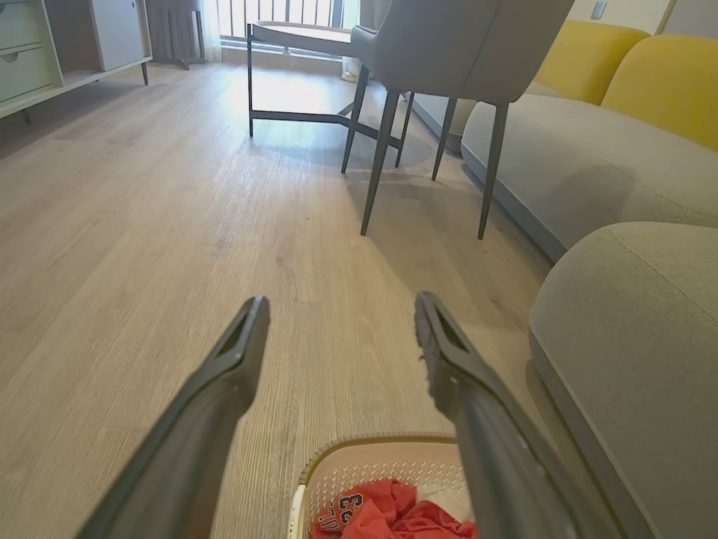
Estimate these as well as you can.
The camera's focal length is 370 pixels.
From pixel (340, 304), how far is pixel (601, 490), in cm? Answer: 56.3
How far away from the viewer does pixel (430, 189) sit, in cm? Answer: 144.1
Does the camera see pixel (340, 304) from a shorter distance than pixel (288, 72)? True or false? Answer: true
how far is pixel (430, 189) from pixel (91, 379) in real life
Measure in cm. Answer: 122.4
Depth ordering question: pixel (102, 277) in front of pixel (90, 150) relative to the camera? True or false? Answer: true
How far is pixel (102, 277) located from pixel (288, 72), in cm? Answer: 276.0
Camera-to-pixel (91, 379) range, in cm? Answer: 60.7
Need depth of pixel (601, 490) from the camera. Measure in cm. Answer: 54.8
